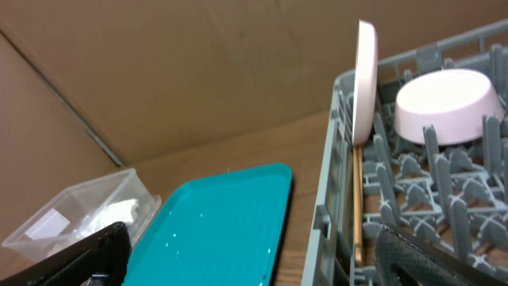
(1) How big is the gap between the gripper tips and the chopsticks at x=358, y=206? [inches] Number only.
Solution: 9.9
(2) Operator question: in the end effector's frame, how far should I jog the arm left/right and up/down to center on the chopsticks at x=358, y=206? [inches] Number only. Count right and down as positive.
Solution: 5.0, 5.0
